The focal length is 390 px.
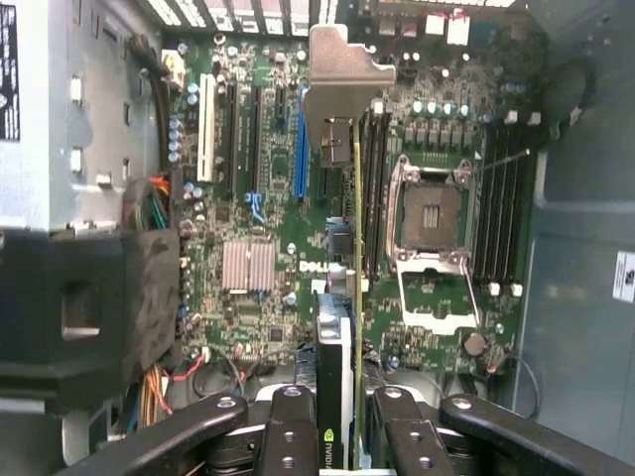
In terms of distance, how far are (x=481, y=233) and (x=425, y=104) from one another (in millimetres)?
124

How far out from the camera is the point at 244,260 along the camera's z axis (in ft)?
1.12

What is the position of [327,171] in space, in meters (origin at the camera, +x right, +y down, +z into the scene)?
(0.010, -0.062, 0.338)

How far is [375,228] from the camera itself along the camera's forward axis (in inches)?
13.54

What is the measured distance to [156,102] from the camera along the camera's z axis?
320 mm

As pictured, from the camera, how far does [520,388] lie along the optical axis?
13.80 inches

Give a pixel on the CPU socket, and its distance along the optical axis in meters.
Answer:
(433, 213), 0.346 meters

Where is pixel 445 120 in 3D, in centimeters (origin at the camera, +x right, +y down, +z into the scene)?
(11.2, -10.6, 33.8)

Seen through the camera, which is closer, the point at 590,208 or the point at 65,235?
the point at 65,235

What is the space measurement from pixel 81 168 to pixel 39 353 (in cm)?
10.3

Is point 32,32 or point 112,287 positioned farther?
point 112,287

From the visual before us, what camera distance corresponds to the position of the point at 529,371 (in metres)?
0.34

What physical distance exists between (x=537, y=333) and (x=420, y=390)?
4.70 inches

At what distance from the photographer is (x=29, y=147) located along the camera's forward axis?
7.53 inches

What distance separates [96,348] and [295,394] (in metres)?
0.17

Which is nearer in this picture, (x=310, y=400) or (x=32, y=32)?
(x=310, y=400)

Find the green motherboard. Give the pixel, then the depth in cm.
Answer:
(247, 327), 35.2 cm

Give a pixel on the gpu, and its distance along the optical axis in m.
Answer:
(340, 327), 0.130 m

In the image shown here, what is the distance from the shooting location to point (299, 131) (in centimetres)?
33.4

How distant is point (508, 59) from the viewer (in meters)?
0.34
